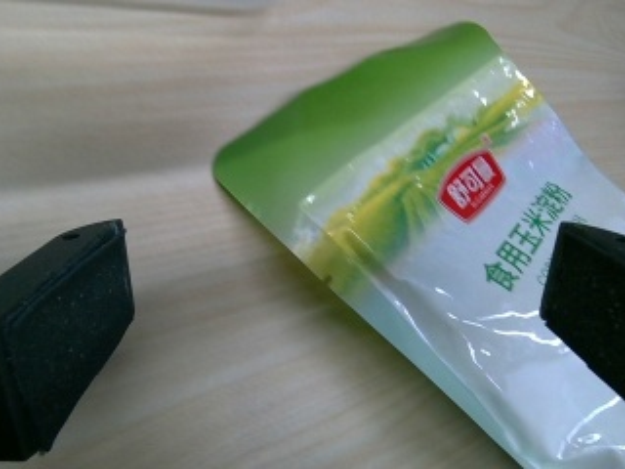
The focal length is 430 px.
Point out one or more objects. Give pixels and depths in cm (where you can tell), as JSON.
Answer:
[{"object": "table", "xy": [69, 126], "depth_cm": 11.7}, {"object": "flat pouch", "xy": [479, 264]}]

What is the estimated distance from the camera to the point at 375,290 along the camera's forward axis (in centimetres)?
14.0

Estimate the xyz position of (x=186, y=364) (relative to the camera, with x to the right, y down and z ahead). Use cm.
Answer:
(-3.6, 3.7, 12.0)

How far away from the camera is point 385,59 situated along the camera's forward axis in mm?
178

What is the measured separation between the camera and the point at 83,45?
124 mm

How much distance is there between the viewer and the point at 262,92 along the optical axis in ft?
0.502

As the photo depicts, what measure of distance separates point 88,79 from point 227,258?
67mm

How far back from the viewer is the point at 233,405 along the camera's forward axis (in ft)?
0.406

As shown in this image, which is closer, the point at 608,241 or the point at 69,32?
the point at 608,241

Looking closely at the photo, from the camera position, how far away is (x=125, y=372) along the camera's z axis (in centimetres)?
11.1

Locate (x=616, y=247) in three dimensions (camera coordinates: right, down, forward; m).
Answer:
(0.056, 0.002, 0.078)

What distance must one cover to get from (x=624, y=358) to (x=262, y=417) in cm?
9.4

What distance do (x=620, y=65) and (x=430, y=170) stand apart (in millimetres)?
280

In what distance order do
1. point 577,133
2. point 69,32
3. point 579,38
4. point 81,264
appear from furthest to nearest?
1. point 579,38
2. point 577,133
3. point 69,32
4. point 81,264

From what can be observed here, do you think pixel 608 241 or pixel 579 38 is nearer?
pixel 608 241

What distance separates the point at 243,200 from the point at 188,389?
5.9 centimetres

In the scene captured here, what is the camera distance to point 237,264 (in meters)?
0.134

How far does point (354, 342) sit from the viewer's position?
0.150 m
